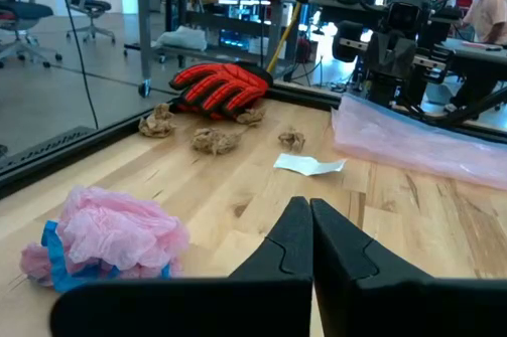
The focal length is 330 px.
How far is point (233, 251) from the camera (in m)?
0.29
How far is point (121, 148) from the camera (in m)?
0.43
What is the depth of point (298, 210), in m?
0.09
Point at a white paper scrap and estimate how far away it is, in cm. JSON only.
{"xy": [299, 164], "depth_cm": 45.2}
